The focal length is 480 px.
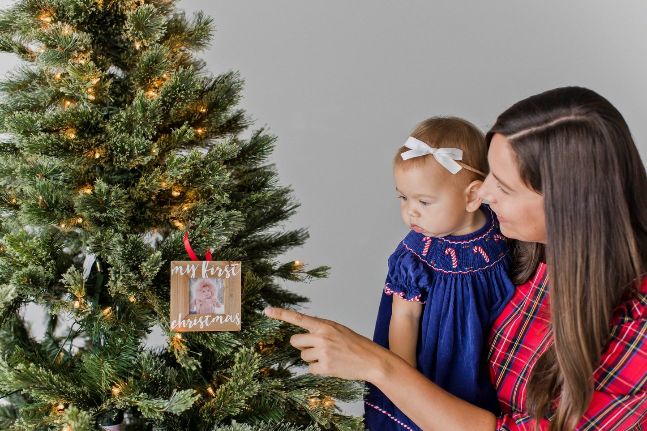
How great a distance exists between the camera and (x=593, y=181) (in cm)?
75

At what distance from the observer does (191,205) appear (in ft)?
2.82

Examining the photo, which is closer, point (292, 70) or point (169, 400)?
point (169, 400)

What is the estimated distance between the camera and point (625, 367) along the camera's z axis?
29.3 inches

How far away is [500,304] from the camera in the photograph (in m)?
1.04

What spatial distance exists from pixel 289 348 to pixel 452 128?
23.5 inches

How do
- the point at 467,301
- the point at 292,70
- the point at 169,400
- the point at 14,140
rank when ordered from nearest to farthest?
1. the point at 169,400
2. the point at 14,140
3. the point at 467,301
4. the point at 292,70

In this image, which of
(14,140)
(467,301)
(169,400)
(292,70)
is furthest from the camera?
(292,70)

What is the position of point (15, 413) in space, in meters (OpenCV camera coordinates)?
(-0.66, 0.42, 1.02)

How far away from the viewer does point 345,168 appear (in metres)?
2.11

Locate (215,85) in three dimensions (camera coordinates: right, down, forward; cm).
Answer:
(-21, -26, 94)

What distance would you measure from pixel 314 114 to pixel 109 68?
1.21 meters

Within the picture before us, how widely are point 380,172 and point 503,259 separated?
108cm

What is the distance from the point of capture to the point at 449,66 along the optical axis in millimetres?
1979

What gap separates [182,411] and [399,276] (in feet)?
1.72

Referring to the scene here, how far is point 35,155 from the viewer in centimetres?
78

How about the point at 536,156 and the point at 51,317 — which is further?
the point at 51,317

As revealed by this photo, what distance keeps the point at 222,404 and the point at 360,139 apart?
4.91ft

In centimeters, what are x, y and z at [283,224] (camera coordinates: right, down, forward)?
(-10, 2, 114)

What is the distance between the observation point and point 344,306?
221 cm

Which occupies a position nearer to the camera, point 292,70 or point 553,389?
point 553,389

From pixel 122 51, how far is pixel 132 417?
731 millimetres

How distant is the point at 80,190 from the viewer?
0.82m
